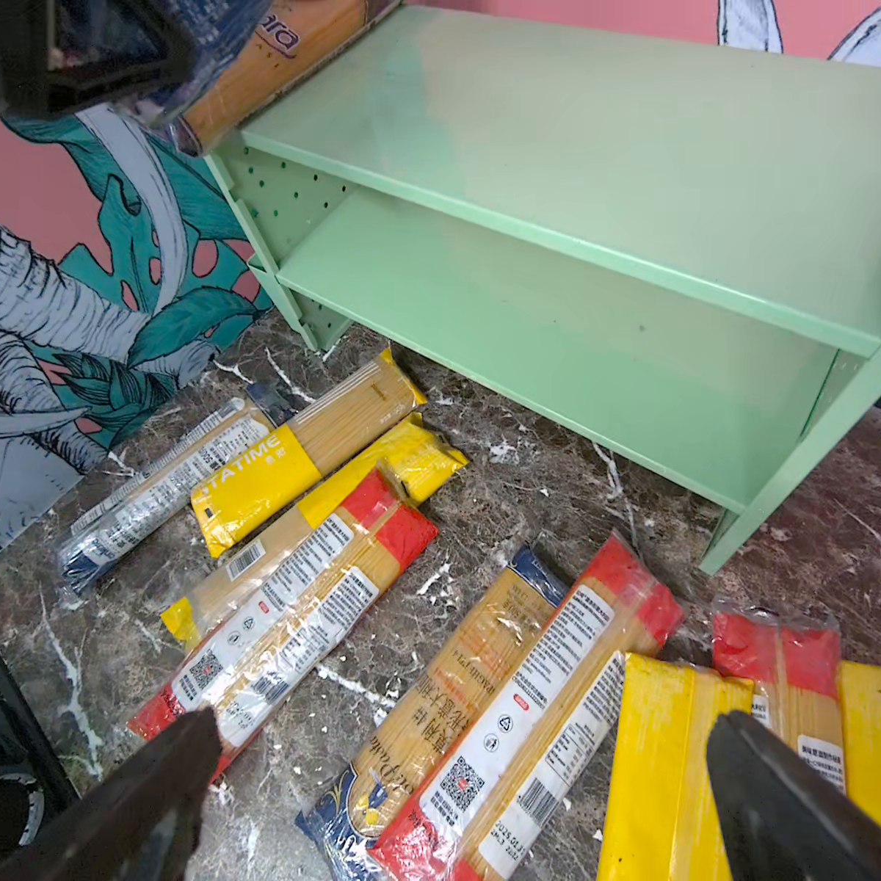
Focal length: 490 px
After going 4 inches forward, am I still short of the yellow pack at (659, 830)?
Yes.
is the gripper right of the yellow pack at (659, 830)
No.
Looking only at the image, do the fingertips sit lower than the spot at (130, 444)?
Yes.
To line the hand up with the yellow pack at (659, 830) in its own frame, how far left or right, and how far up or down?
Right: 5.3 inches, down: 10.5 inches.
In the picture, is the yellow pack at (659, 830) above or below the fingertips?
Below.
